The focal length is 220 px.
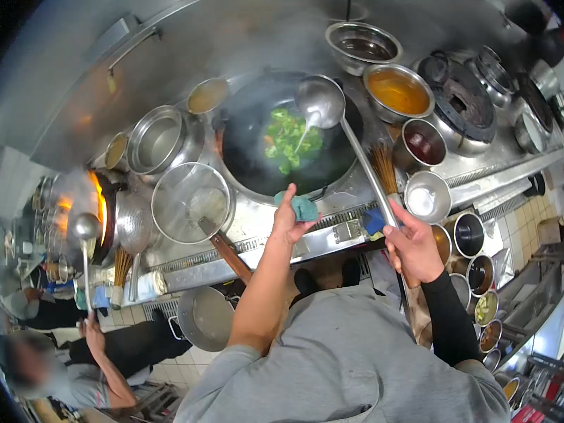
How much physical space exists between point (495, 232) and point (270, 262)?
5.517ft

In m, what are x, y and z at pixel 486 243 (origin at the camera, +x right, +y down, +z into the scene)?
(1.367, 0.191, 0.964)

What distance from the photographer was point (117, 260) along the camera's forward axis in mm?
769

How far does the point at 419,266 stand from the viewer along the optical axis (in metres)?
0.286

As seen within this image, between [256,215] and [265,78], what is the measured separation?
1.679 feet

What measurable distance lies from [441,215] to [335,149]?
416mm

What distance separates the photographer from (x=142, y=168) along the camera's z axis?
0.840m

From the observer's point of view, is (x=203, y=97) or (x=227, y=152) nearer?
(x=227, y=152)

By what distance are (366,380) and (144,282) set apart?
81.9cm

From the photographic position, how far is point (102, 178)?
831mm

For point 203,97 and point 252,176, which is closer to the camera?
point 252,176

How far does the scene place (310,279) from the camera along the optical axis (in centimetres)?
143.5

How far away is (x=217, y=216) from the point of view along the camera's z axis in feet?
2.576

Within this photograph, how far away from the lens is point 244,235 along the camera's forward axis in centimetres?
78.1

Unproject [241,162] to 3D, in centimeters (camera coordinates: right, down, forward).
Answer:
(-12.9, -15.8, 67.8)

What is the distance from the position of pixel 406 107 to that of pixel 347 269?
1.084m

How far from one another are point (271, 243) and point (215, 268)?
13.40 inches

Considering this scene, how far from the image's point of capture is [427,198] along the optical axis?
646 millimetres

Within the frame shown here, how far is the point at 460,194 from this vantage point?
2.070ft

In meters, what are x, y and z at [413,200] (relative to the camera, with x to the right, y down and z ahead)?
(0.461, -0.043, 0.668)
